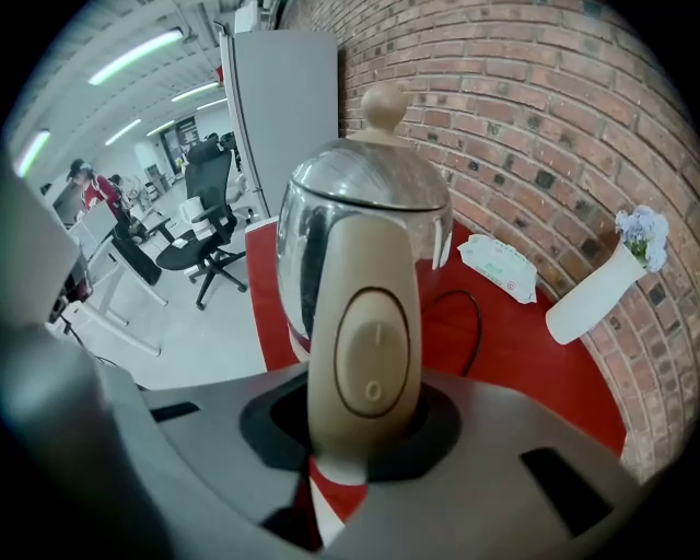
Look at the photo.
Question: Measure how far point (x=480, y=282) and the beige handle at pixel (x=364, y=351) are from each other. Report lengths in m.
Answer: 0.382

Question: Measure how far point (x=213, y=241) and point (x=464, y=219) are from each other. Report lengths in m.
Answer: 1.359

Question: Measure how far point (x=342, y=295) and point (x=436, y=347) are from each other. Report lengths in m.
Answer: 0.241

